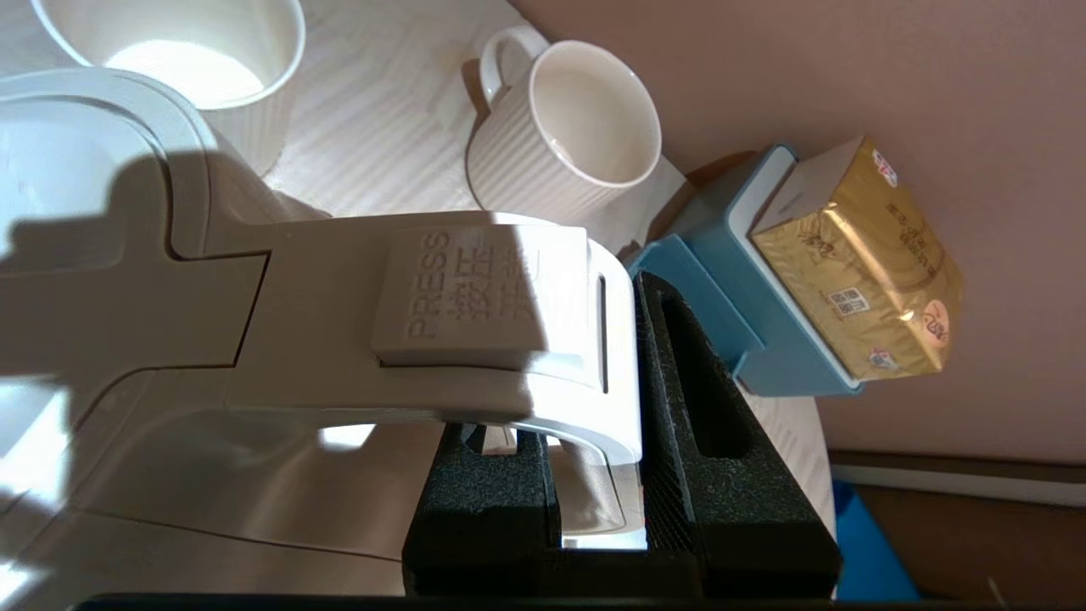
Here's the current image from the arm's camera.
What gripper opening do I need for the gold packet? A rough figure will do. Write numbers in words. Ten centimetres
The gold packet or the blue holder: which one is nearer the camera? The gold packet
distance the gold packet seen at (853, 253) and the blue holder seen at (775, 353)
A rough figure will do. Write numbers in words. Eleven centimetres
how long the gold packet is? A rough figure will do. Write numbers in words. Sixteen centimetres
